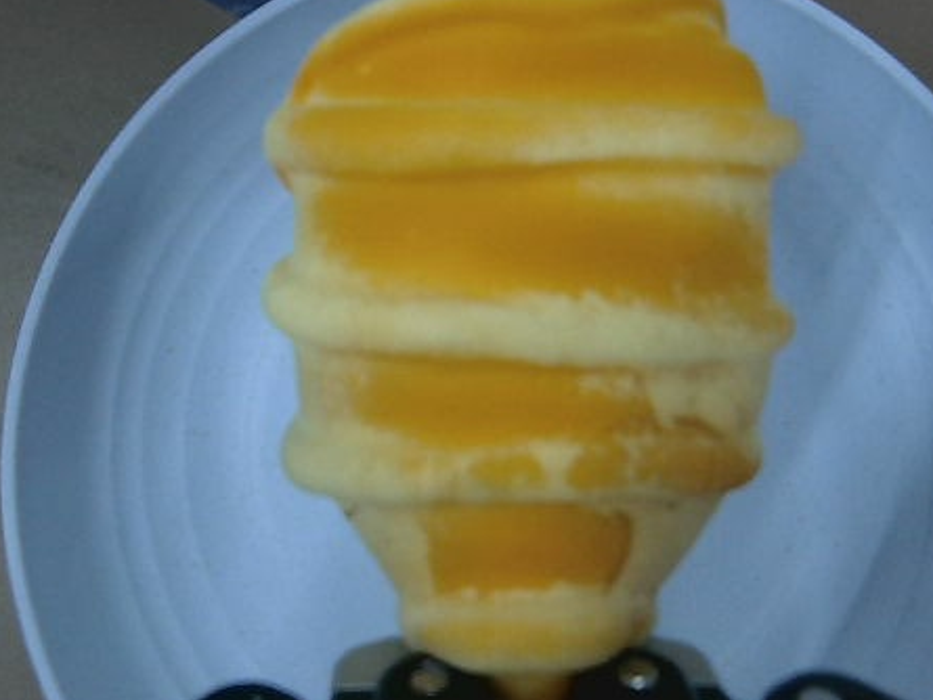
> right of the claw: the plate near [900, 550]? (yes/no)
yes
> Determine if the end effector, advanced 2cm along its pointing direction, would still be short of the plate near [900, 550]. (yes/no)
yes
